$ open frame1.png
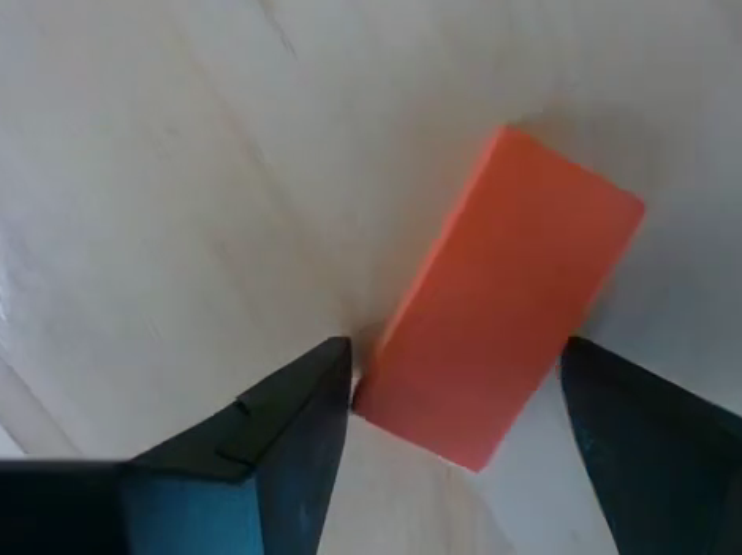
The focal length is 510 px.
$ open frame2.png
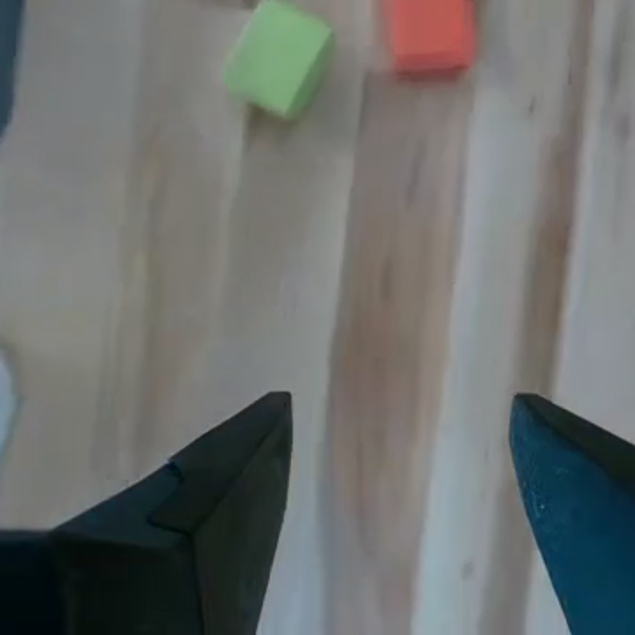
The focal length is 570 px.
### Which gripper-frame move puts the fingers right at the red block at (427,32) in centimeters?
1.5 cm to the right / 8.5 cm up / 13.9 cm forward

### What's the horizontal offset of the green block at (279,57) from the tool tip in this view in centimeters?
4.0 cm to the left

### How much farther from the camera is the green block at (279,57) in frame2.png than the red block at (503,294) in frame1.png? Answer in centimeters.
11.0 cm

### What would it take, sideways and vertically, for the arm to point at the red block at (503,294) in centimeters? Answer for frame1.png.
0.6 cm to the right / 1.8 cm up

